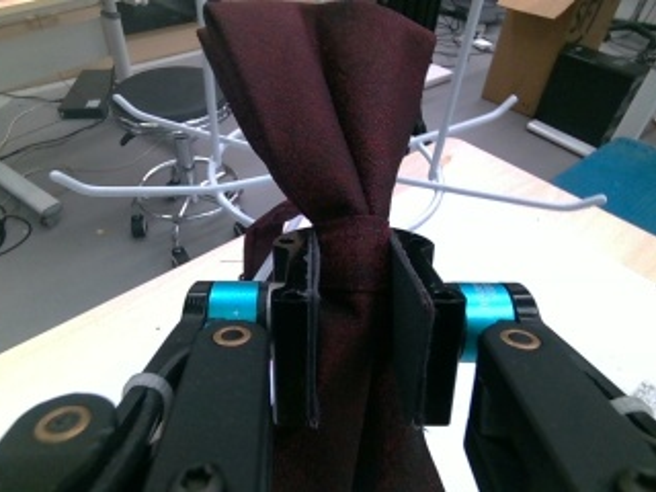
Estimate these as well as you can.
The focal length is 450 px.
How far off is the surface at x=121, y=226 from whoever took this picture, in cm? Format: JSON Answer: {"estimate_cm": 140.6}
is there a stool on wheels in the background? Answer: Yes, a round black one.
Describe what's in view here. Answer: A black gripper with bright blue cylindrical parts is pinching a dark maroon piece of fabric over a light wood table with a white surface on it. A pale rack with curved arms stands just behind the fabric. In the background there's a grey floor with a round black stool on casters, loose cables and a cardboard box.
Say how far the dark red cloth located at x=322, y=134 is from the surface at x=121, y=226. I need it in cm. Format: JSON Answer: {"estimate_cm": 147.0}
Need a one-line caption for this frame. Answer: A two-finger robot gripper holds a bunched maroon fabric in front of a pale rack with curved arms.
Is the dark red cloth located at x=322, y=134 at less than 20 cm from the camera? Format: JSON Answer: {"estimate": true}
